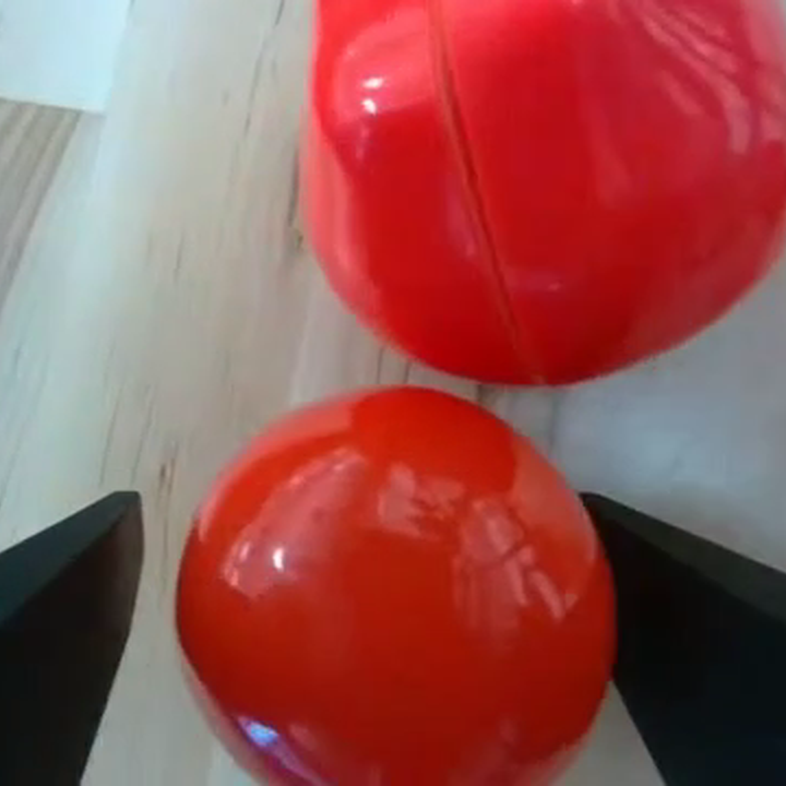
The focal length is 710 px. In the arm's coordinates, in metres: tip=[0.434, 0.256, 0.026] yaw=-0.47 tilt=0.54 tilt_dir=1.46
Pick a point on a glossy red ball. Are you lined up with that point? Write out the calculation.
Glossy red ball: pixel (396, 579)
Going straight down, the gripper lands at: (356, 523)
Gap right in the image ≈ 0.009 m
Gap up in the image ≈ -0.006 m
Image right, in the arm's axes = (cos(yaw), sin(yaw)) = (cos(-0.47), sin(-0.47)) = (0.892, -0.453)
Image up, in the arm's axes = (-sin(yaw), cos(yaw)) = (0.453, 0.892)
Move = gap right × image right + gap up × image up = 0.009 × (0.892, -0.453) + (-0.006) × (0.453, 0.892) = (0.005, -0.009) m
Goal = tip + move = (0.434, 0.256) + (0.005, -0.009) = (0.439, 0.247) m
Distance to move = √(0.005² + (-0.009)²) = 0.010 m
Lined up (within 0.02 m)? 0.010 < 0.02, so yes
